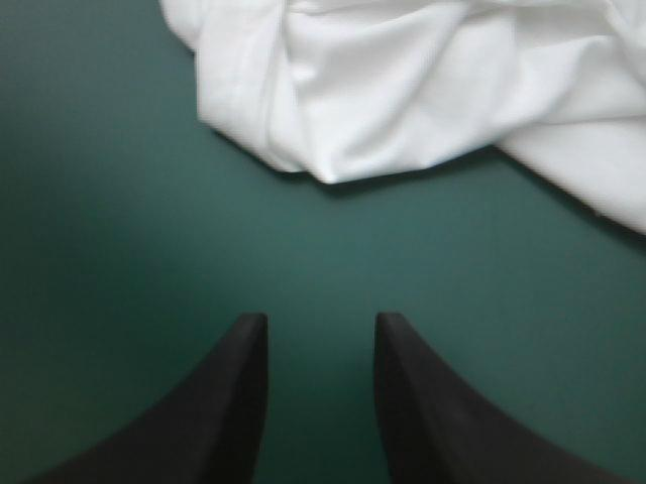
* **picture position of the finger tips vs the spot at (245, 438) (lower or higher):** higher
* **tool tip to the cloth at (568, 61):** 0.216 m
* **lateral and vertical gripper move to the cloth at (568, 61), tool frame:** 0.127 m to the right and 0.056 m up
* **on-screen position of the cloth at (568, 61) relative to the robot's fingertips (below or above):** above
